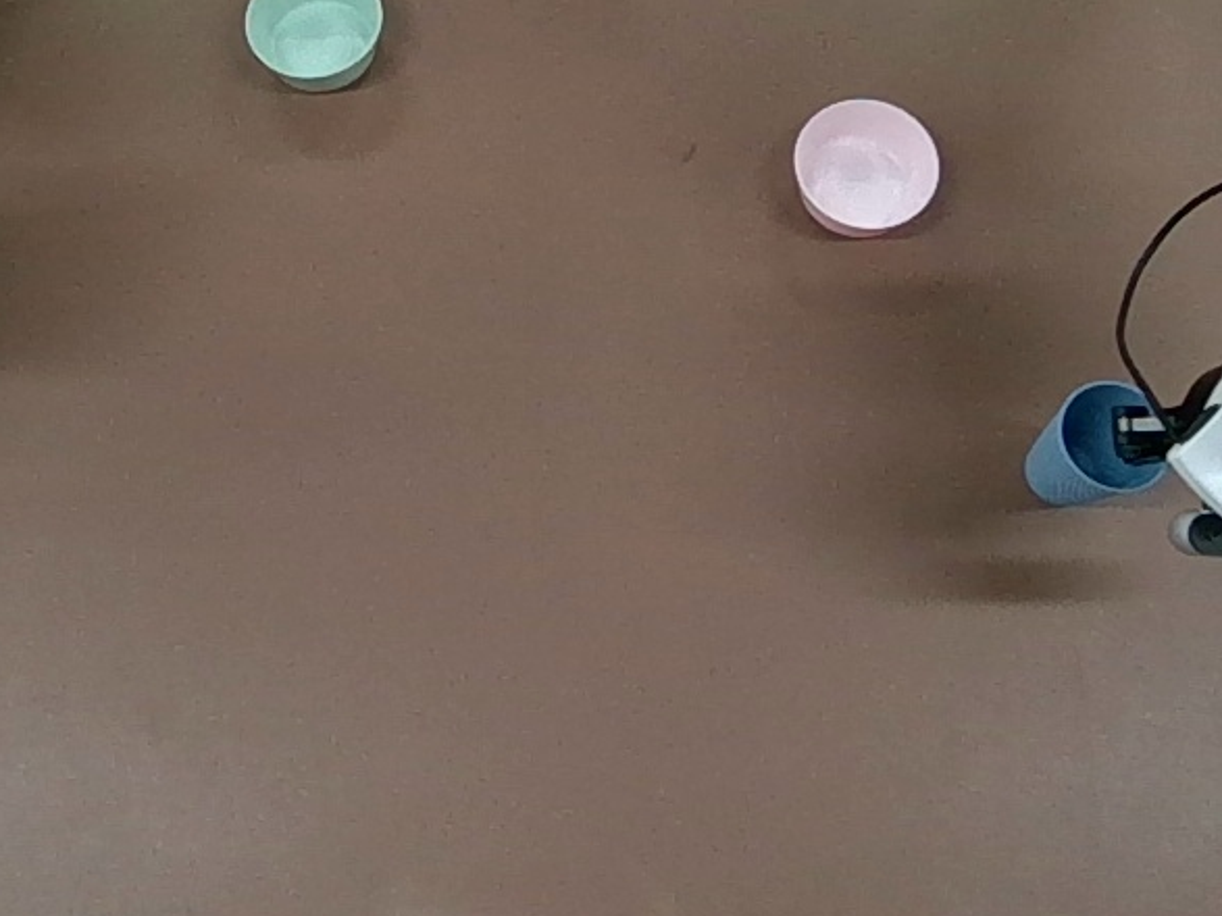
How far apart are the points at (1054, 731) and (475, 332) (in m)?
0.54
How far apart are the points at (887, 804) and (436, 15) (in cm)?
76.2
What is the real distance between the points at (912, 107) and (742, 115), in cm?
15.0
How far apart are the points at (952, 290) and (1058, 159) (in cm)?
16.5
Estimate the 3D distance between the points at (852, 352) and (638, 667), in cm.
31.2
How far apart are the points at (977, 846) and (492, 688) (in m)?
0.37
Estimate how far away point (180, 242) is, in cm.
118.2
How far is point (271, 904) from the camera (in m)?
0.99
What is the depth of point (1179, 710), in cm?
102.4
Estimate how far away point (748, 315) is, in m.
1.14
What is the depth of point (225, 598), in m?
1.07
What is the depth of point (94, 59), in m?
1.25
